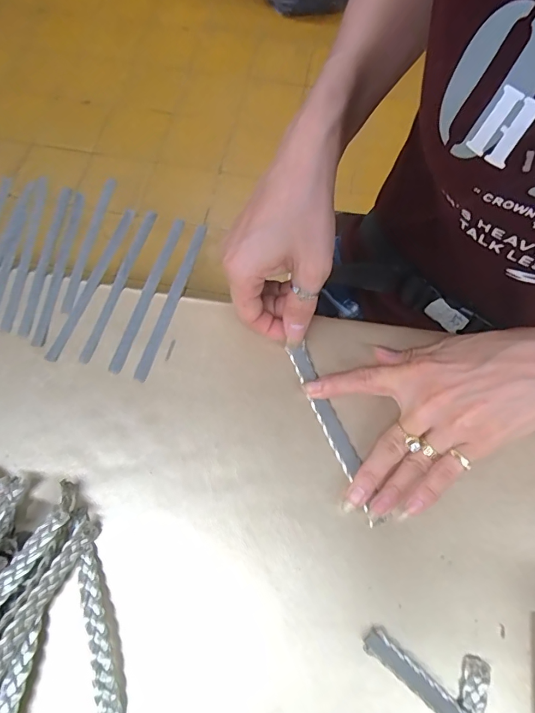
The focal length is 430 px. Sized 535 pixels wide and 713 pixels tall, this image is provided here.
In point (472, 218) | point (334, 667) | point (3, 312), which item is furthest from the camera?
point (3, 312)

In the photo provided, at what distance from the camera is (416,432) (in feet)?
0.88

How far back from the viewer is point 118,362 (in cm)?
31.1

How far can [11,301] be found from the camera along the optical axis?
327 millimetres

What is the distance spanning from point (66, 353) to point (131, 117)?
4.156 ft

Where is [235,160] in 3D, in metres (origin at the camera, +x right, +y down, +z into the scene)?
(-0.099, -0.609, 1.328)

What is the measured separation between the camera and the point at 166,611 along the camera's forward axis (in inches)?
10.26

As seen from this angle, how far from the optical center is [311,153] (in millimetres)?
251

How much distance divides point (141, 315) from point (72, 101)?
1.37 metres

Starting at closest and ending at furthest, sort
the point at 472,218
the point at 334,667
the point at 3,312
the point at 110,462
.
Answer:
the point at 472,218
the point at 334,667
the point at 110,462
the point at 3,312

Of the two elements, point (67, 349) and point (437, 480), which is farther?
point (67, 349)

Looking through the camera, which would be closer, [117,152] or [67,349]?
[67,349]

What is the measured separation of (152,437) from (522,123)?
263 mm

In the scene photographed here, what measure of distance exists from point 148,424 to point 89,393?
4.8 centimetres

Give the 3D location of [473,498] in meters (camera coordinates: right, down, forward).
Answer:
(0.135, 0.093, 0.280)

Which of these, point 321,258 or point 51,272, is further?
point 51,272

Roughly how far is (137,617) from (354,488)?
15.3 centimetres

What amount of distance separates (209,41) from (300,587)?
1.76 m

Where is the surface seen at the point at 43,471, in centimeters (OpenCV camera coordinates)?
(-14.9, 7.6, 28.4)

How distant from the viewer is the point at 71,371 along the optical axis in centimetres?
30.6

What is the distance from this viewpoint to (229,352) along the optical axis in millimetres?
314

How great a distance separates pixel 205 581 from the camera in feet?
0.87

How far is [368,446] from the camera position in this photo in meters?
0.29
